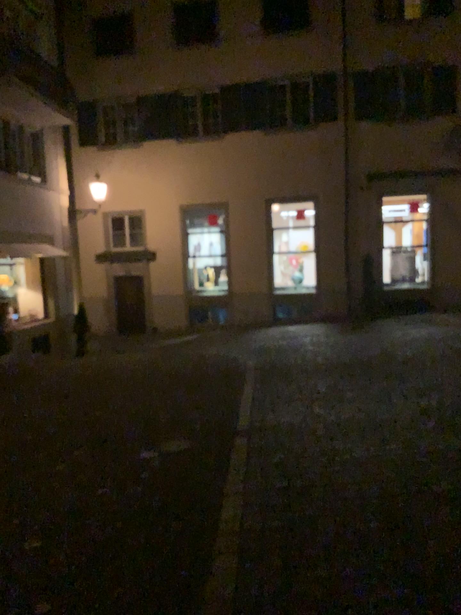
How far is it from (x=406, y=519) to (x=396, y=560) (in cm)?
51

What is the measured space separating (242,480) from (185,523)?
2.73 ft

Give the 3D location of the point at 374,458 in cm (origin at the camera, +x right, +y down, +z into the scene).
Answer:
(123, 134, 439)

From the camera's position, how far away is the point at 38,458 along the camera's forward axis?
15.5 feet

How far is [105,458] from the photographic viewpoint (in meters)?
4.77

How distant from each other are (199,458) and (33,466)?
1453mm

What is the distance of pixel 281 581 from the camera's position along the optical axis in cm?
270

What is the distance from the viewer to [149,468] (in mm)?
4535

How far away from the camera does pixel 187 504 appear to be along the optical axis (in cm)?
373

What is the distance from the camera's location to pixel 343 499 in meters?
3.68

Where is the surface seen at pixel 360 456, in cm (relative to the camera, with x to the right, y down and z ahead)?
(113, 134, 448)

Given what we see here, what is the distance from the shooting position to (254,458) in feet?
15.2

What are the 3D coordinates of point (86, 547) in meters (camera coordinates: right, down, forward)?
(-0.86, 1.49, 3.14)

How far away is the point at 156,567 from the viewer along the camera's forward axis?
290 centimetres

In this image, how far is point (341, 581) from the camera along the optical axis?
105 inches
